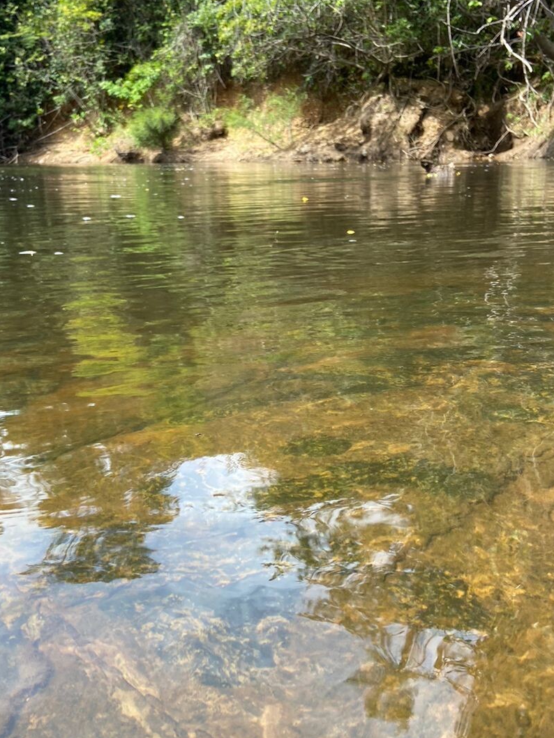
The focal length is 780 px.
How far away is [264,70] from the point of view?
74.6ft

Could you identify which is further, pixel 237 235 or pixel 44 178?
pixel 44 178

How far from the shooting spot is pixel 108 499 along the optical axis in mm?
1803

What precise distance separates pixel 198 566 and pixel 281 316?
225 cm

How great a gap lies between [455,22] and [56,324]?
55.2 ft

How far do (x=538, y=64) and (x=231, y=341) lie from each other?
63.1 ft

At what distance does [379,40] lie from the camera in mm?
19134

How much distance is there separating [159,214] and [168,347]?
5841mm

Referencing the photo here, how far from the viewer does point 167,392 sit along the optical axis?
257 centimetres

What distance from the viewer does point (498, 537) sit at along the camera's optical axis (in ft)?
4.98

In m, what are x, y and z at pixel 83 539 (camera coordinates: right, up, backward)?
(-0.40, -0.36, -1.61)

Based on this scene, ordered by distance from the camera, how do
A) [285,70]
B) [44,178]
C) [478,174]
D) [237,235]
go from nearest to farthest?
[237,235] → [478,174] → [44,178] → [285,70]

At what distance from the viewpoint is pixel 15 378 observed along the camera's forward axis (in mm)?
2823

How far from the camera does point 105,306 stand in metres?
3.99

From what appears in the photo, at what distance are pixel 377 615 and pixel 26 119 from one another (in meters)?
29.7

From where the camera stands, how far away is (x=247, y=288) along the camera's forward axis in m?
4.37

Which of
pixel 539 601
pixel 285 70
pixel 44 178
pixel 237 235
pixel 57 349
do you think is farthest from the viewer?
pixel 285 70

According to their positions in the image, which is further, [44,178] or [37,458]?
[44,178]

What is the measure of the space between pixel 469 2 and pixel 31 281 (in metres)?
10.6

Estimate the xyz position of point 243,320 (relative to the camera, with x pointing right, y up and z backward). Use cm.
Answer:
(-16, 22, -359)

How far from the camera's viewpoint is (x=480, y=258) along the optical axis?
199 inches

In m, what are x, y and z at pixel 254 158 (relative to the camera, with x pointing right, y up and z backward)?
(-0.67, 6.19, -22.95)

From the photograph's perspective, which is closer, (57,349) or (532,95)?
(57,349)
